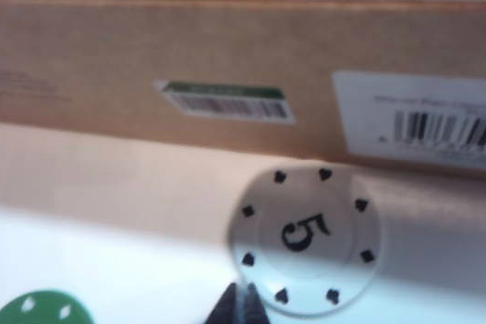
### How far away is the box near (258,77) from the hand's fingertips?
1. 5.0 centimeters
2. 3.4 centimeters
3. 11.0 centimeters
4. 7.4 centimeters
1. 5.0 centimeters

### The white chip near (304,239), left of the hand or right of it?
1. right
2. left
1. right

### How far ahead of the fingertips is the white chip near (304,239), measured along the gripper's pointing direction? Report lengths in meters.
0.014 meters

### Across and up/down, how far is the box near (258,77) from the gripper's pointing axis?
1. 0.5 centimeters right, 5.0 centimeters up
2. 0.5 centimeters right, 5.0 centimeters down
1. 0.5 centimeters right, 5.0 centimeters up

